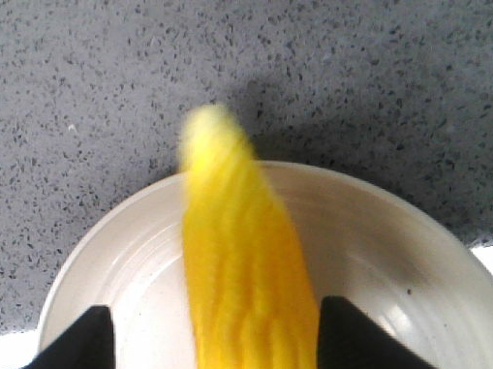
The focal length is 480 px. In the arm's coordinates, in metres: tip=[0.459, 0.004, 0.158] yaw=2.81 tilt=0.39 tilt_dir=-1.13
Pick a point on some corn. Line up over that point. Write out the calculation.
Corn: at (253, 307)
Going straight down, the gripper lands at: (244, 293)
Gap right in the image ≈ 0.002 m
Gap up in the image ≈ -0.003 m
Image right, in the arm's axes = (cos(yaw), sin(yaw)) = (cos(2.81), sin(2.81)) = (-0.946, 0.326)
Image up, in the arm's axes = (-sin(yaw), cos(yaw)) = (-0.326, -0.946)
Move = gap right × image right + gap up × image up = 0.002 × (-0.946, 0.326) + (-0.003) × (-0.326, -0.946) = (-0.001, 0.003) m
Goal = tip + move = (0.459, 0.004) + (-0.001, 0.003) = (0.458, 0.007) m
Length of the move = √((-0.001)² + 0.003²) = 0.003 m
Lined up already (within 0.02 m)? 0.003 < 0.02, so yes
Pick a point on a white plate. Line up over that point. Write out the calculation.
White plate: at (376, 252)
Going straight down, the gripper lands at: (244, 293)
Gap right in the image ≈ 0.041 m
Gap up in the image ≈ 0.009 m
Image right, in the arm's axes = (cos(yaw), sin(yaw)) = (cos(2.81), sin(2.81)) = (-0.946, 0.326)
Image up, in the arm's axes = (-sin(yaw), cos(yaw)) = (-0.326, -0.946)
Move = gap right × image right + gap up × image up = 0.041 × (-0.946, 0.326) + 0.009 × (-0.326, -0.946) = (-0.042, 0.005) m
Goal = tip + move = (0.459, 0.004) + (-0.042, 0.005) = (0.417, 0.009) m
Length of the move = √((-0.042)² + 0.005²) = 0.042 m
Lined up already (within 0.02 m)? 0.042 ≥ 0.02, so no
